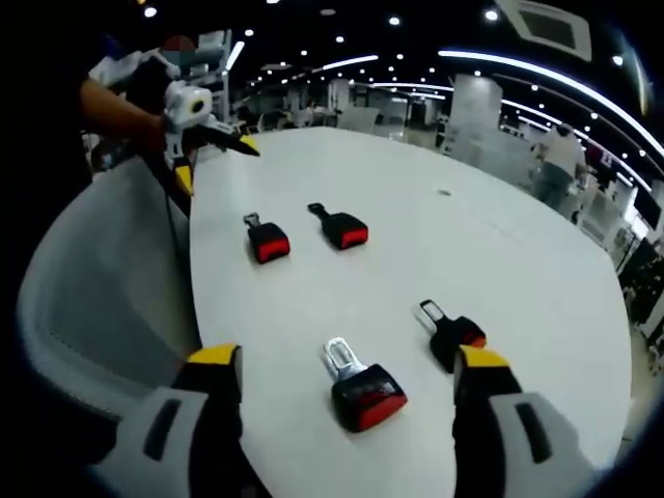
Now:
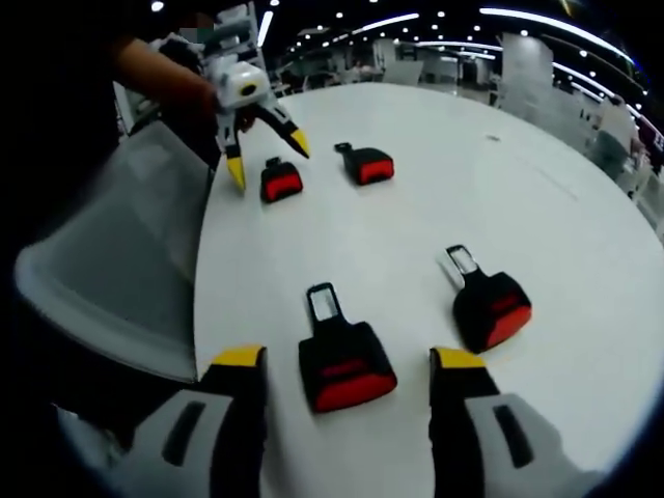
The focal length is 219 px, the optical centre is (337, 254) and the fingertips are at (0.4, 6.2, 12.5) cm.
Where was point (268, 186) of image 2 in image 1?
[260, 248]
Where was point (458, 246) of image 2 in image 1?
[427, 301]
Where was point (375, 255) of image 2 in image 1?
[364, 312]
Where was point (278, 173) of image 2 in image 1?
[267, 236]
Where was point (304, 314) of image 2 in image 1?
[324, 367]
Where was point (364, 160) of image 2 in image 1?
[344, 228]
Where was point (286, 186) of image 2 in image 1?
[276, 249]
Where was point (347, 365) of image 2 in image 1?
[375, 393]
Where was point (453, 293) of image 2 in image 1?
[428, 335]
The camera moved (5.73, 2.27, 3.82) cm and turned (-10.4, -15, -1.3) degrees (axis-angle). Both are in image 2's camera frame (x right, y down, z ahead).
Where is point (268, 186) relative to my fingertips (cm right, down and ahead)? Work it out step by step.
In image 1: (260, 248)
Lens distortion: small
Without the rotation = (260, 248) rotated by (10.4, 15, 1.3) degrees = (320, 208)
Shift in x = 320 - 268 = 52 px
Pixels from centre = 320 - 337 = -17 px
Depth = (focal length × move right - pixels from centre × move ahead) / shift = (219 × 5.73 - (-17) × 3.82) / 52 = (1254.87 - (-64.94)) / 52 = 1319.81 / 52 = 25.4 cm
Right of the camera ≈ -8.7 cm
Down from the camera ≈ -8.5 cm
From the fingertips = (right, down, depth) - fingertips = (-8.7, -8.5, 25.4) - (0.4, 6.2, 12.5) = (-9.1, -14.7, 12.9) cm
Between the fingers? no
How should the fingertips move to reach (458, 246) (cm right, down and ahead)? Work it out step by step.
In image 1: (427, 301)
Lens distortion: too large to triangulate
Depth ≈ 16.3 cm
Right of the camera ≈ 10.0 cm
Down from the camera ≈ -0.7 cm
From the fingertips = (right, down, depth) - fingertips = (10.0, -0.7, 16.3) - (0.4, 6.2, 12.5) = (9.6, -6.9, 3.8) cm
Between the fingers? no
